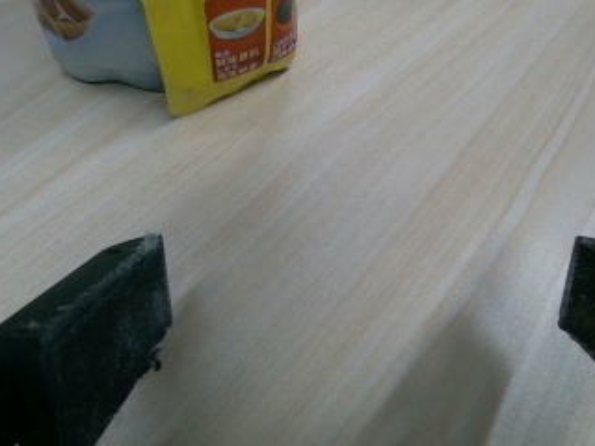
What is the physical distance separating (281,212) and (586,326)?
3.13 inches

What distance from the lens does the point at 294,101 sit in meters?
0.140

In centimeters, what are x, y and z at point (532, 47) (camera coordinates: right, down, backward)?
(9.8, -7.4, -16.1)

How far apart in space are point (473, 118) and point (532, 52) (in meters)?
0.050

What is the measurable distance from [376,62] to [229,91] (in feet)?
0.189

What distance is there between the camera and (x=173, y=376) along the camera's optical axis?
0.099 metres

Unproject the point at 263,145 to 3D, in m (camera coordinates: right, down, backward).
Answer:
(-0.011, -0.025, -0.131)

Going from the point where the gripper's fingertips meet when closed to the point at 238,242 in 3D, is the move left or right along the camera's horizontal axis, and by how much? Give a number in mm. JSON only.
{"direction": "left", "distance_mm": 35}

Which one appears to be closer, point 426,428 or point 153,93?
point 426,428

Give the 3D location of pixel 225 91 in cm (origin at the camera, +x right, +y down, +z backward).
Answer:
(-2.3, -4.2, -13.2)

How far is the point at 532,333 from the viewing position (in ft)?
0.350

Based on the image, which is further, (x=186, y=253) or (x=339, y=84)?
(x=339, y=84)

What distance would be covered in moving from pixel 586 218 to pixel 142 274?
0.435 ft

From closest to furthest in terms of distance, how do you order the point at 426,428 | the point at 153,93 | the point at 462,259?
the point at 426,428 → the point at 462,259 → the point at 153,93

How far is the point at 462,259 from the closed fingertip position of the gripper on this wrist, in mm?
30

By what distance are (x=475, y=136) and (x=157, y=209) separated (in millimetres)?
107

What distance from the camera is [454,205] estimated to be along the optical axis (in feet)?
0.408

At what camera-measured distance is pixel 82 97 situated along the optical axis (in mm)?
135

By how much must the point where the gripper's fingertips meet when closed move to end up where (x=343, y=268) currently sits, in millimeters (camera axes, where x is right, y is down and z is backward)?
(-6, 5, -1)

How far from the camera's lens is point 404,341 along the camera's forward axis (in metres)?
0.105

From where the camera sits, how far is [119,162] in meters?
0.125

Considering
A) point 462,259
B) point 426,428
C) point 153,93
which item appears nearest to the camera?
point 426,428

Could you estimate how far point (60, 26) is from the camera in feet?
0.358

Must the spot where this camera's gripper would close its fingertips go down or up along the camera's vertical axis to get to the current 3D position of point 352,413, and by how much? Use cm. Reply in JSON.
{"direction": "down", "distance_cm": 3.9}

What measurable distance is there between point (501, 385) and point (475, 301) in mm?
22

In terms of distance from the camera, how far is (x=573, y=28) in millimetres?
169
